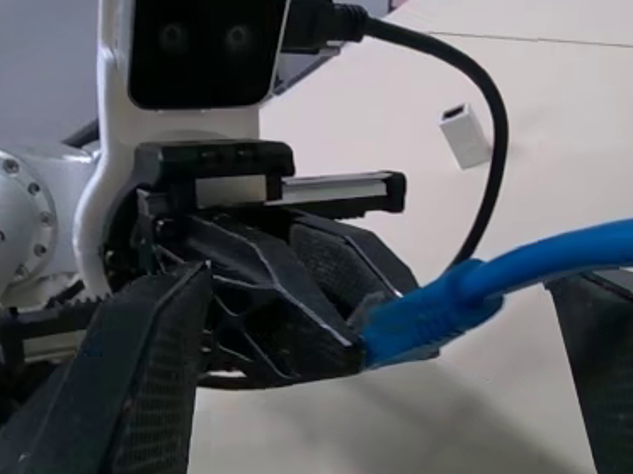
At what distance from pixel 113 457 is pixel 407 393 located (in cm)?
23.4

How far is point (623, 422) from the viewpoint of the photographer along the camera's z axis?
0.258ft

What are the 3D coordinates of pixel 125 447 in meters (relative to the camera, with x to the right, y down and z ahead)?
(-0.017, 0.019, 0.062)

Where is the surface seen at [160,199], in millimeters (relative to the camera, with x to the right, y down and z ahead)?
(-38, -9, 164)

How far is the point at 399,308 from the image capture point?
3.94 inches

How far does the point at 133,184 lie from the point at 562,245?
12.8cm

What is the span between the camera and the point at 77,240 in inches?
7.30

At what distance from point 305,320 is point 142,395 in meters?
0.046

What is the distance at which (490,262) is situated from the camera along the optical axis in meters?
0.086

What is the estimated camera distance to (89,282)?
0.190 meters

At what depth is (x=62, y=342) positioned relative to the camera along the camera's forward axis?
7.02 inches

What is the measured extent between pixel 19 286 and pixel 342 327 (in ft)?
0.611

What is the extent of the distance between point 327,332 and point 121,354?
0.140ft

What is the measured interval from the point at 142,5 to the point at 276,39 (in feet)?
0.120

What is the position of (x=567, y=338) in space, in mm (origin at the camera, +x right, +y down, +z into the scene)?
(35, 14, 93)

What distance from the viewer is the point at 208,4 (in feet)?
0.527

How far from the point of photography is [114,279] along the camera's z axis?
0.623 feet

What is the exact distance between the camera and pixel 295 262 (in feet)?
0.439
